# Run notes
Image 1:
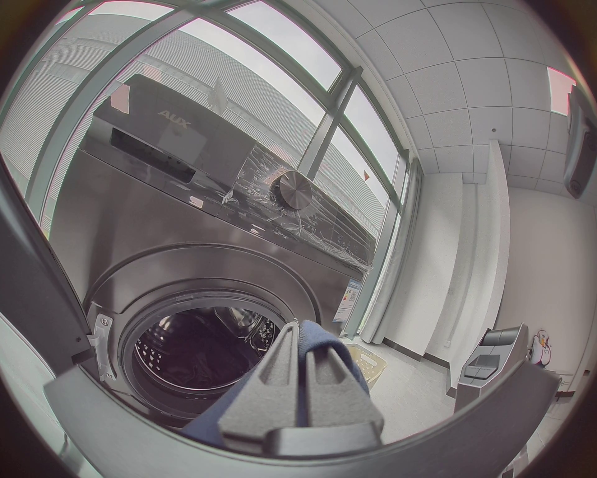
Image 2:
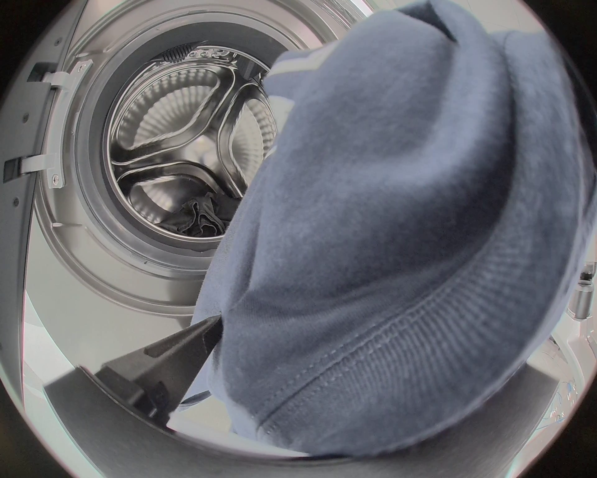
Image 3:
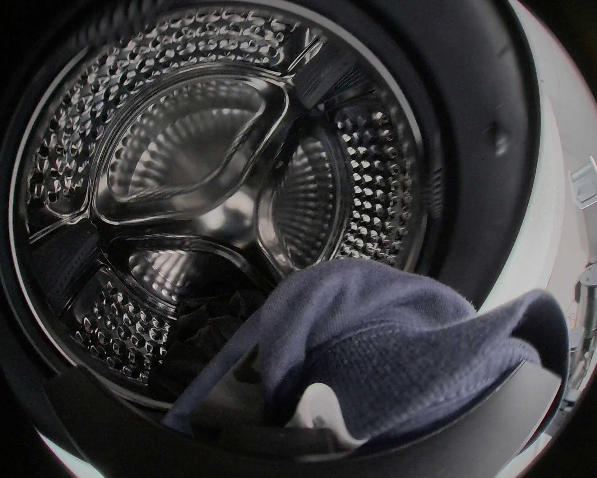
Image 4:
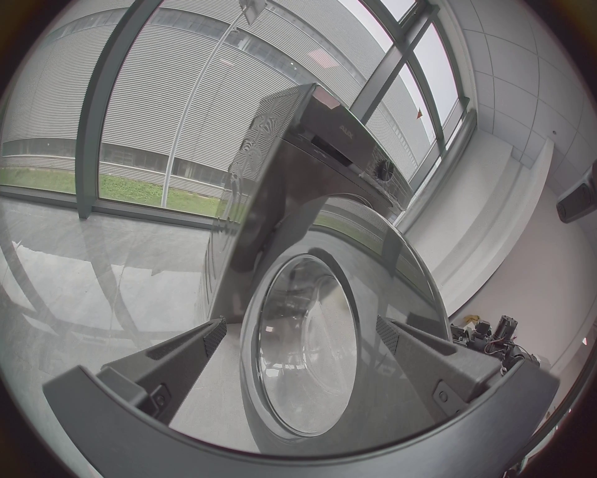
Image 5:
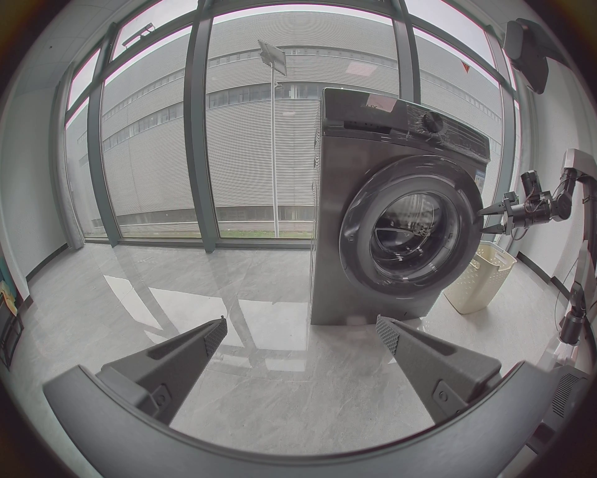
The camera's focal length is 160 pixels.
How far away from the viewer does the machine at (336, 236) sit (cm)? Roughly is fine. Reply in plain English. Looking through the camera, the machine at (336, 236) is about 45 cm away.
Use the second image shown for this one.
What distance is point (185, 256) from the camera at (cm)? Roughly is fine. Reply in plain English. The image puts point (185, 256) at a depth of 17 cm.
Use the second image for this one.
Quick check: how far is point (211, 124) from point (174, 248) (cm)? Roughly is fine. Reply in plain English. The real-world distance between point (211, 124) and point (174, 248) is approximately 34 cm.
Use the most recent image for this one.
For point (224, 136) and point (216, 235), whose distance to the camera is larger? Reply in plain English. As for point (224, 136) and point (216, 235), the farther away is point (216, 235).
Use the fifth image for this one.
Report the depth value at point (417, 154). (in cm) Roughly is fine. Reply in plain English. Measured from the camera, point (417, 154) is 33 cm away.
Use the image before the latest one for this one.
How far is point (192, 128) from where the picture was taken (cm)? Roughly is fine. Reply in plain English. The depth of point (192, 128) is 67 cm.
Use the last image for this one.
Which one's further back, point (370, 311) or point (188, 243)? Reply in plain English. Comparing how far point (370, 311) and point (188, 243) are from the camera, the farther is point (188, 243).
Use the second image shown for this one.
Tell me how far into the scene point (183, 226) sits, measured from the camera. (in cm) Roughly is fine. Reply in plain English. The estimated depth of point (183, 226) from the camera is 23 cm.
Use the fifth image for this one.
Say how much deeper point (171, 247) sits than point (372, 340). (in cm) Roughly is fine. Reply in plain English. How much farther point (171, 247) is than point (372, 340) from the camera: 68 cm.
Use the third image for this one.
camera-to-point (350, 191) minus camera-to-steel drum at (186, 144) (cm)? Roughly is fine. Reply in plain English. The range offset of point (350, 191) beyond the steel drum at (186, 144) is 13 cm.
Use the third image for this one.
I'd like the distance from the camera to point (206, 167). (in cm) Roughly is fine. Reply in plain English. The depth of point (206, 167) is 22 cm.
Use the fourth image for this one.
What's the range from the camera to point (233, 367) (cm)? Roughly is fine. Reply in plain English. The distance from the camera to point (233, 367) is 48 cm.
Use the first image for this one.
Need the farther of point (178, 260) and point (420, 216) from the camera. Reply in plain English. Of point (178, 260) and point (420, 216), the more remote from the camera is point (420, 216).
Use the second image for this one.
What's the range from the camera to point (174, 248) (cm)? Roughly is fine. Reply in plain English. The camera's distance to point (174, 248) comes out to 17 cm.
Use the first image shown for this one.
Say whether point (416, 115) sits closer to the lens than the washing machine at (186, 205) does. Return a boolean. False
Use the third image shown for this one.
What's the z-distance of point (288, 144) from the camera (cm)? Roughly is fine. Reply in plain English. Relative to the camera, point (288, 144) sits at a depth of 26 cm.
